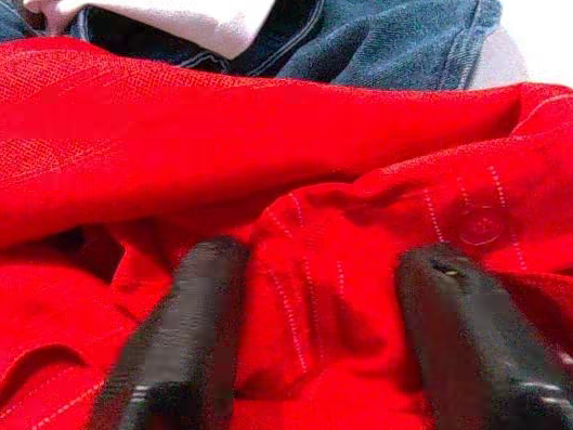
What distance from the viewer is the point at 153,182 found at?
9.7cm

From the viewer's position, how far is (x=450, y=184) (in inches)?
3.90

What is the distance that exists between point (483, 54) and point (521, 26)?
1.8cm

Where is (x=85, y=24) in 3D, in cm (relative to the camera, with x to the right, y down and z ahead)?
(-6.8, -6.4, 14.9)

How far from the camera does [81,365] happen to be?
0.09 m

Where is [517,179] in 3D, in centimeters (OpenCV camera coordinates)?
(5.1, -0.8, 9.7)

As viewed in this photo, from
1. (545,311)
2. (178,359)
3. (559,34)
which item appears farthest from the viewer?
(559,34)

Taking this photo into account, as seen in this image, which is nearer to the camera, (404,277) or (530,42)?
(404,277)

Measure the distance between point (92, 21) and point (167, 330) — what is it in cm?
12.9

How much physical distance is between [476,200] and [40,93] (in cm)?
10.5

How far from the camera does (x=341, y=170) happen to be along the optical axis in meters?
0.10

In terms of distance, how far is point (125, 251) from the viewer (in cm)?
10.6

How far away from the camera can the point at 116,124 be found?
10.1cm

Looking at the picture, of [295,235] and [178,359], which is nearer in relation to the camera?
[178,359]

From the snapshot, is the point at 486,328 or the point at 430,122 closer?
the point at 486,328

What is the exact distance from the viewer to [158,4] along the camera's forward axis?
0.15m

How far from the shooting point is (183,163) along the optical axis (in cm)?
9.9

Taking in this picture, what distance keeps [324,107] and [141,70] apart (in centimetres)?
4.5

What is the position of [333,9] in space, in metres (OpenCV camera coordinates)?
(0.020, -0.088, 0.190)

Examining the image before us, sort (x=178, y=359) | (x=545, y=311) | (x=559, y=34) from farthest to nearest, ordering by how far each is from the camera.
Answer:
(x=559, y=34) > (x=545, y=311) > (x=178, y=359)

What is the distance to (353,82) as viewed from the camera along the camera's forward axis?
0.499ft

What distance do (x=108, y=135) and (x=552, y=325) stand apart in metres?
0.10

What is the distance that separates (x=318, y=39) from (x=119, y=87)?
84 millimetres
